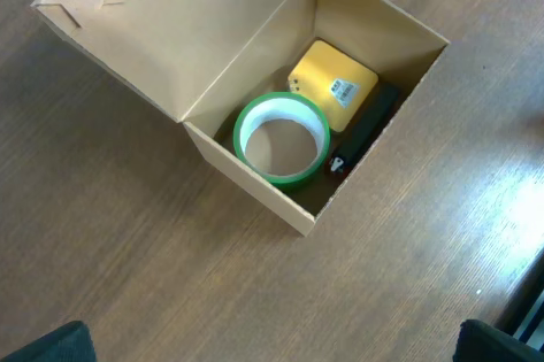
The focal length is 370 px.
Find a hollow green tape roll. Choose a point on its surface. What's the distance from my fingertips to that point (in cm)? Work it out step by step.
Where the fingertips would meet: at (275, 340), depth ≈ 9.5 cm
Hollow green tape roll: at (280, 105), depth ≈ 36.5 cm
Forward = object depth - fingertip depth = 36.5 - 9.5 = 27.0 cm
Right of the fingertips ≈ 0.2 cm
Down from the fingertips ≈ -13.4 cm
Straight-line distance = sqrt(forward^2 + right^2 + down^2) = sqrt(27.0^2 + 0.2^2 + (-13.4)^2) = 30.1 cm
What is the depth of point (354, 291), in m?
0.372
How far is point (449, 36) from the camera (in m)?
0.418
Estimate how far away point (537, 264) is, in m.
0.375
